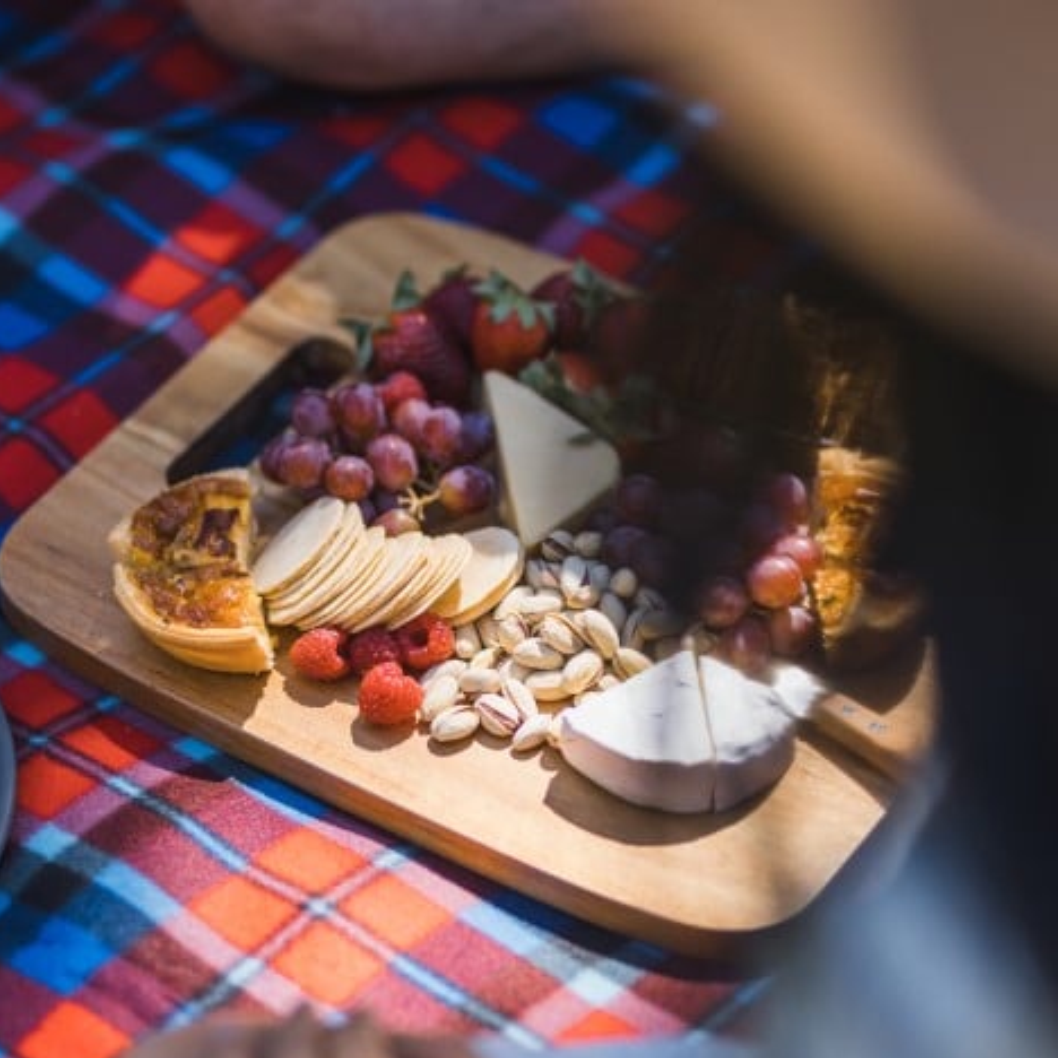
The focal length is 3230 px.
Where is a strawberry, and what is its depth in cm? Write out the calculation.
Position in the image: (417, 353)
Endpoints: (356, 324), (471, 383)
Span in the image = √((471 - 356)² + (383 - 324)²) = 129 px
Real span ≈ 6.0 cm
Depth = focal length × real span / span in the image = 3230 × 6.0 / 129 = 150.2 cm
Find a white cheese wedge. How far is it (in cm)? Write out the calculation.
Position in the image: (681, 735)
Endpoints: (559, 740), (796, 733)
Span in the image = √((796 - 559)² + (740 - 733)²) = 237 px
Real span ≈ 9.8 cm
Depth = focal length × real span / span in the image = 3230 × 9.8 / 237 = 133.6 cm
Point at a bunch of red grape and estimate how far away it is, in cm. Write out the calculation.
Position in the image: (385, 451)
Endpoints: (272, 437), (489, 469)
Span in the image = √((489 - 272)² + (469 - 437)²) = 219 px
Real span ≈ 10.0 cm
Depth = focal length × real span / span in the image = 3230 × 10.0 / 219 = 147.5 cm
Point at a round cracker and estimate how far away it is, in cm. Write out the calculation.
Position in the image: (328, 582)
Endpoints: (276, 622), (383, 532)
Span in the image = √((383 - 276)² + (622 - 532)²) = 140 px
Real span ≈ 6.0 cm
Depth = focal length × real span / span in the image = 3230 × 6.0 / 140 = 138.4 cm
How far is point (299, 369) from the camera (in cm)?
157.1
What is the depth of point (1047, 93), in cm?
87.8
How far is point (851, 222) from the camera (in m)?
0.87
